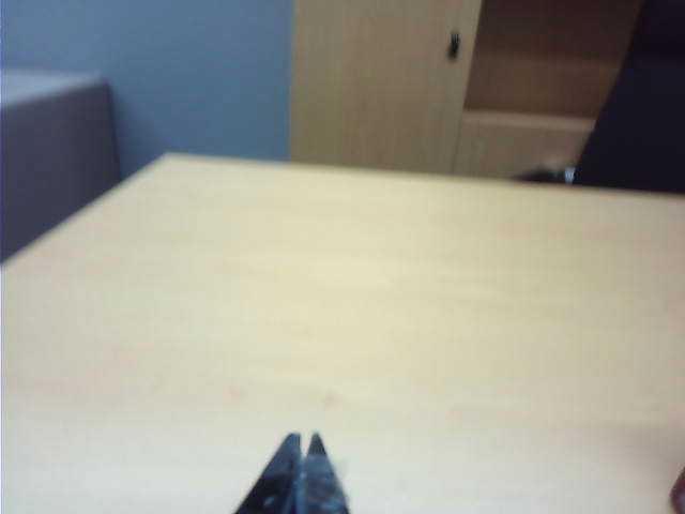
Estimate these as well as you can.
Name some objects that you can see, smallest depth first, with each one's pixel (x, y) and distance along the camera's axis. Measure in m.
1. black office chair: [637, 141]; 1.351 m
2. wooden cabinet: [491, 88]; 1.811 m

